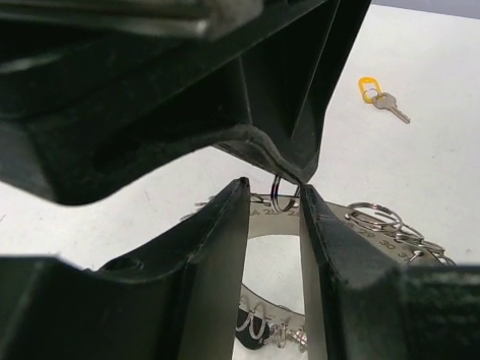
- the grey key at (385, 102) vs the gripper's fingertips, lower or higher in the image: higher
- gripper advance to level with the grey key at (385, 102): 9.5 inches
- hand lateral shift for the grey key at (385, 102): right: 4.5 inches
